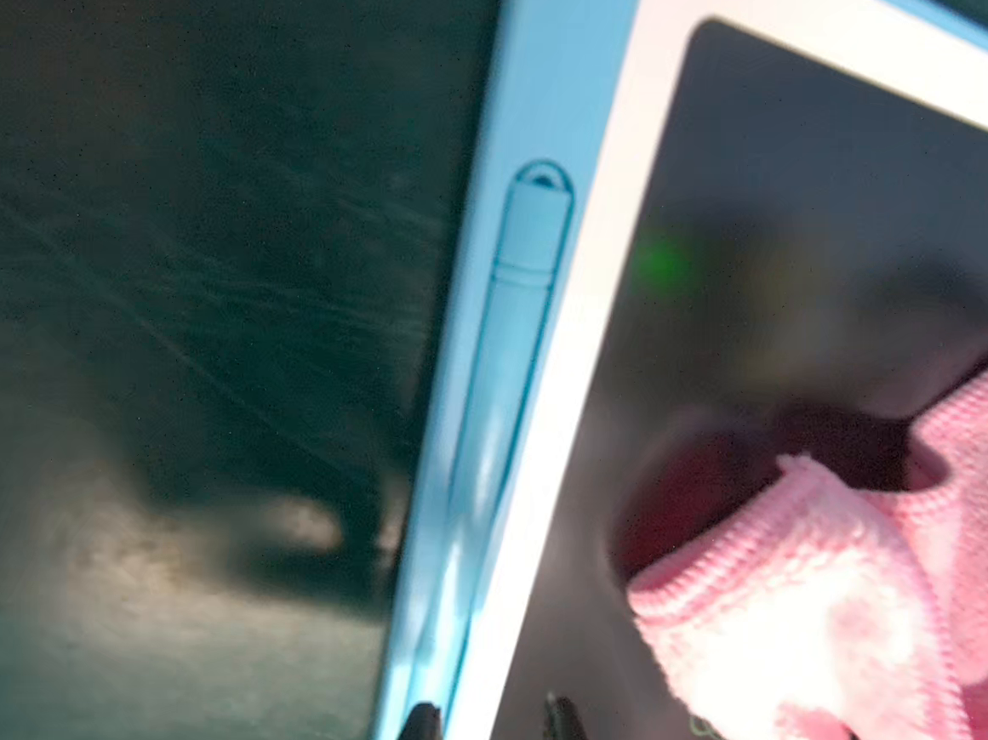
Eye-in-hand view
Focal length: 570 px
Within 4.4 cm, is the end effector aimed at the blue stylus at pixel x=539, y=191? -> no
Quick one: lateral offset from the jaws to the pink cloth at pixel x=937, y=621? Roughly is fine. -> To line the gripper up with the pink cloth at pixel x=937, y=621, it needs to move 9 cm to the right.
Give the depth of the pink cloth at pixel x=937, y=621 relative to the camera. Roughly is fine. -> The z-distance from the camera to the pink cloth at pixel x=937, y=621 is 12 cm.
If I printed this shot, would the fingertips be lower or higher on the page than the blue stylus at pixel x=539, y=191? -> The fingertips are lower in the shot.
